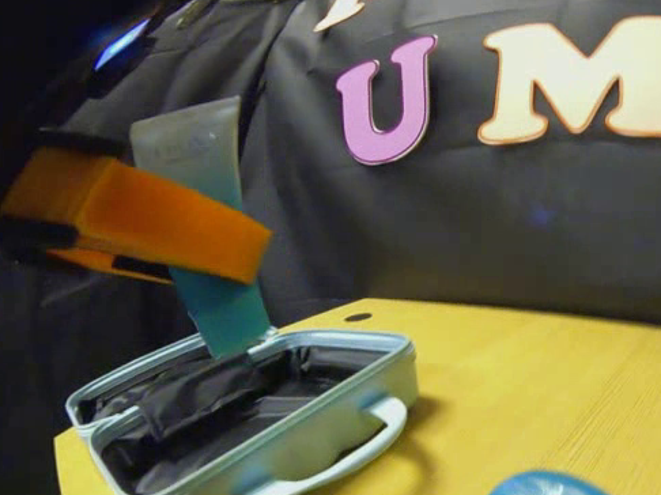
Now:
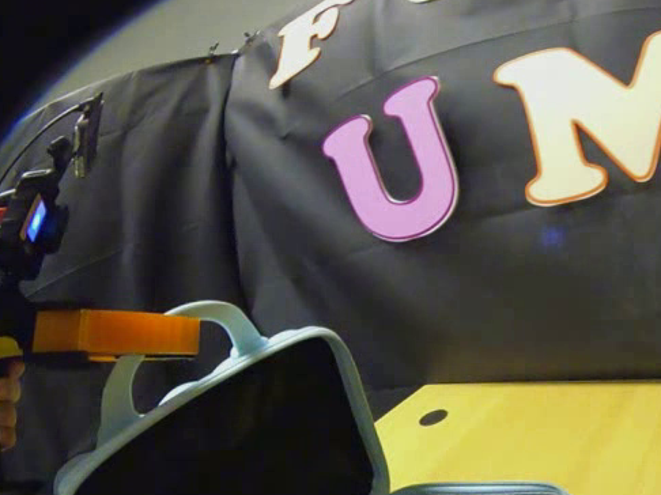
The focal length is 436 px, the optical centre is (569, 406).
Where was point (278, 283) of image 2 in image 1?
[265, 191]
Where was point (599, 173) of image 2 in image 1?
[541, 122]
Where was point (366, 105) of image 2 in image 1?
[380, 53]
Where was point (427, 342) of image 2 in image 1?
[374, 255]
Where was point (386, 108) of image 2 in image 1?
[393, 56]
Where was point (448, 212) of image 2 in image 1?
[414, 143]
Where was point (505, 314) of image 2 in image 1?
[439, 236]
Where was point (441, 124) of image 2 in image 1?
[429, 73]
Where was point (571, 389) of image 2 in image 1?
[480, 310]
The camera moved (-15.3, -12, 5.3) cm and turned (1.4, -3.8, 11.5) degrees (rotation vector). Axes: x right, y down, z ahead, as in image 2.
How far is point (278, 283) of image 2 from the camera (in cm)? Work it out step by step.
Match in image 1: (265, 191)
Lens distortion: too large to triangulate
Depth by eye ≈ 78.6 cm
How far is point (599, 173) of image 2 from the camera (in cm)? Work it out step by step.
Match in image 1: (541, 122)
Lens distortion: too large to triangulate
Depth by eye ≈ 54.4 cm
